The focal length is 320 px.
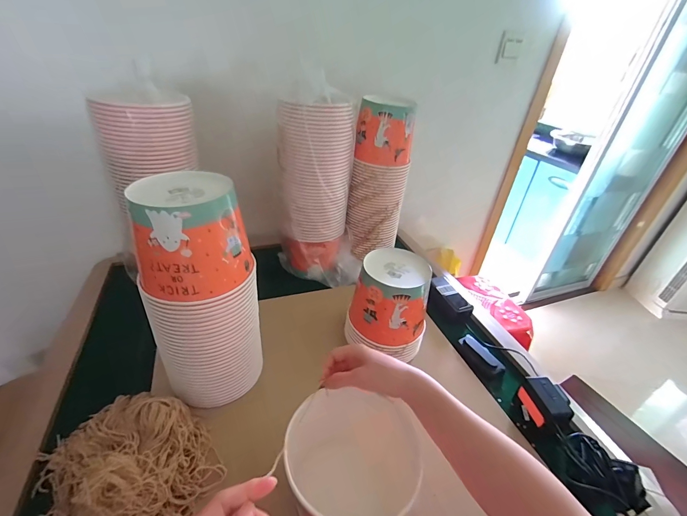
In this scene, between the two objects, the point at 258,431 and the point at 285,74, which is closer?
the point at 258,431

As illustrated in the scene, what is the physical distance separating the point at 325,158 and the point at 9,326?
3.461ft

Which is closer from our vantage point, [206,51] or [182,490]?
[182,490]

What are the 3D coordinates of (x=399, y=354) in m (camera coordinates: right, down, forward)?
(0.109, 0.185, 0.621)

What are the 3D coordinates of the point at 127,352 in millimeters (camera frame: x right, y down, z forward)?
(-437, 191, 651)

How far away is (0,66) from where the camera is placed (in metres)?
0.666

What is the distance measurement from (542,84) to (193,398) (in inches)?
56.58

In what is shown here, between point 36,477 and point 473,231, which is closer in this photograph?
point 36,477

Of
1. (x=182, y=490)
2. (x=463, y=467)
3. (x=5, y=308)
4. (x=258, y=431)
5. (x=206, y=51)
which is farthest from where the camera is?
(x=5, y=308)

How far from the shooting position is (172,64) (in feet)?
2.555

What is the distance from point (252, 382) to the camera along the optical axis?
0.590 meters

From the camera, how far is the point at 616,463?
0.473 meters

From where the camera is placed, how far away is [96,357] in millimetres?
613

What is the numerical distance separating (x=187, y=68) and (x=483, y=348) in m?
0.955

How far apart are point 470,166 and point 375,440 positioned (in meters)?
1.202

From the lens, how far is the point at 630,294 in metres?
2.157

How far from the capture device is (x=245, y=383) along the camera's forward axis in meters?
0.561

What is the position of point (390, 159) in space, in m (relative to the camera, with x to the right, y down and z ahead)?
(0.113, -0.234, 0.764)

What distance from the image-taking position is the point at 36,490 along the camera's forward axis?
0.442 meters

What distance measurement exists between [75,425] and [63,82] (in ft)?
2.356

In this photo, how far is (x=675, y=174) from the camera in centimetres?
203.9

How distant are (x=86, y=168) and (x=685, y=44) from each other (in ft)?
8.485

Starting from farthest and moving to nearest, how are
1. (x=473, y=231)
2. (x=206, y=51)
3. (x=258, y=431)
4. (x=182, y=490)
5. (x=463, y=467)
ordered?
(x=473, y=231)
(x=206, y=51)
(x=258, y=431)
(x=182, y=490)
(x=463, y=467)
